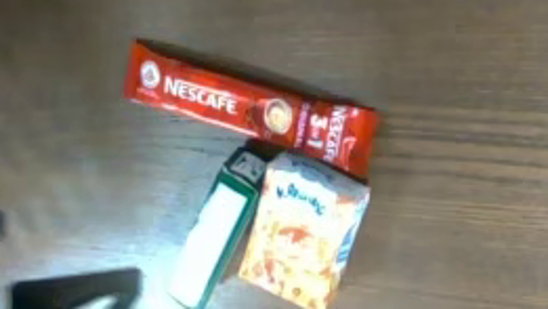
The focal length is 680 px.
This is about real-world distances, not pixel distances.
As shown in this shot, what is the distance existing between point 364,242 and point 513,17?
0.481 feet

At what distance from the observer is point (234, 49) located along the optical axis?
0.38m

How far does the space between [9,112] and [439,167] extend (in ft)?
0.97

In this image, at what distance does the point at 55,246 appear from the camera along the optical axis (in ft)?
1.61

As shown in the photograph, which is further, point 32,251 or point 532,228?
point 32,251

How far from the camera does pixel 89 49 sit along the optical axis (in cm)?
42.5

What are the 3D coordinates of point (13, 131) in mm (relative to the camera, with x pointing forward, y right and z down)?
(478, -177, -17)

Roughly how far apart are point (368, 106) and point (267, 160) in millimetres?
71

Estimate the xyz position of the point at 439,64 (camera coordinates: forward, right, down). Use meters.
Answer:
(0.328, 0.082, -0.044)

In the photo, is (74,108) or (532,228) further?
(74,108)

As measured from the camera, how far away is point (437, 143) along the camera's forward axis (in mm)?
342

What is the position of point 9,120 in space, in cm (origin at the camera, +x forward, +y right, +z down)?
(47.6, -17.9, -2.4)

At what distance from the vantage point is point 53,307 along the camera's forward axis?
0.882ft

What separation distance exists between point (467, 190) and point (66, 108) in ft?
0.85

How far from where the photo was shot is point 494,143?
1.081ft

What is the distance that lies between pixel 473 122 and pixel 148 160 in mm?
203

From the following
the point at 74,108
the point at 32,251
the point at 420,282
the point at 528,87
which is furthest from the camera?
the point at 32,251

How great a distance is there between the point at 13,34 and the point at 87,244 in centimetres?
14.8

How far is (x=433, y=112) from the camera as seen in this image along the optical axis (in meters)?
0.34

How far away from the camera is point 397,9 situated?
0.33m

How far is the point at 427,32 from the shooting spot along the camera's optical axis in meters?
0.33

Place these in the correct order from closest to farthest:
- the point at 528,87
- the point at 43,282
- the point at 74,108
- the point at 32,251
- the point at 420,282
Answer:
the point at 43,282 < the point at 528,87 < the point at 420,282 < the point at 74,108 < the point at 32,251

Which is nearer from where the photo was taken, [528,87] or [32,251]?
[528,87]
